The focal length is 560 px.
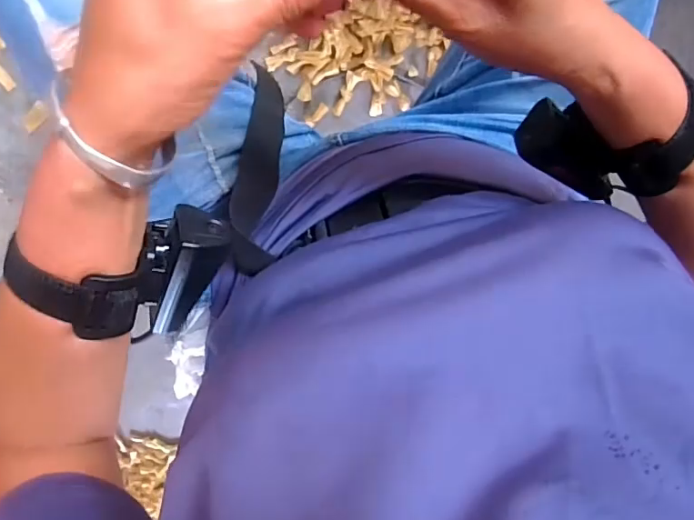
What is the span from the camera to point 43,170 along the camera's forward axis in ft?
0.627

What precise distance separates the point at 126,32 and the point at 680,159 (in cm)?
24.8

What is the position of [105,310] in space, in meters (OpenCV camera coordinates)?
(-0.106, 0.024, 0.233)

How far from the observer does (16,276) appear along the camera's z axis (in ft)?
0.707

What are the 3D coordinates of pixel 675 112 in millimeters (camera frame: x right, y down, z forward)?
(155, -61, 220)

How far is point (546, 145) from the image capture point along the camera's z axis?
0.286 meters

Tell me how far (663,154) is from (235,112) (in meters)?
0.287

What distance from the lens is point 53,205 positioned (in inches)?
7.65

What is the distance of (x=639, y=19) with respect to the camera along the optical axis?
33.8 centimetres

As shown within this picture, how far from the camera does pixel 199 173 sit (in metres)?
0.370

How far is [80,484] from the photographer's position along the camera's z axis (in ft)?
0.753

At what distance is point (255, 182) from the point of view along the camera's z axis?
37.3cm

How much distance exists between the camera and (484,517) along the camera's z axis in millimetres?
165

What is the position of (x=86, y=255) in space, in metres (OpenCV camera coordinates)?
(-0.105, -0.001, 0.210)
